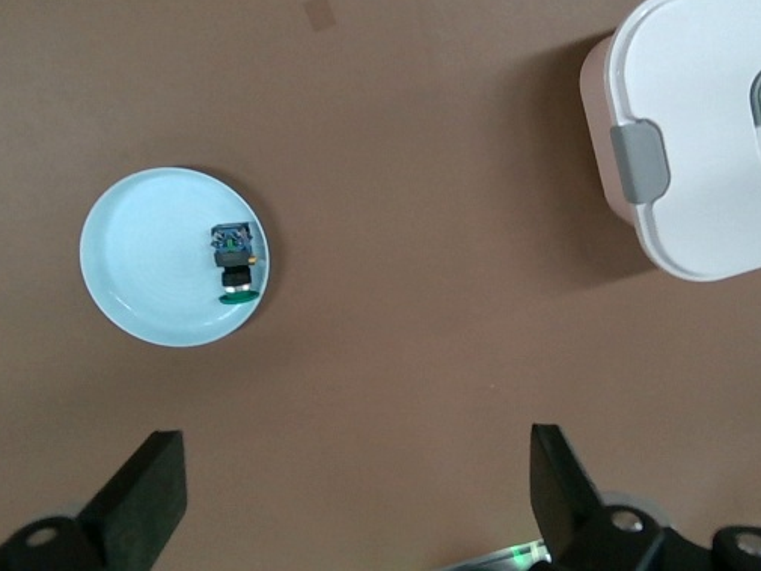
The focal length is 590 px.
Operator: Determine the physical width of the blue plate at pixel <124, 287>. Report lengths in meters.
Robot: 0.185 m
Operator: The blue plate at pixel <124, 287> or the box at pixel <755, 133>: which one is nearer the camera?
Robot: The box
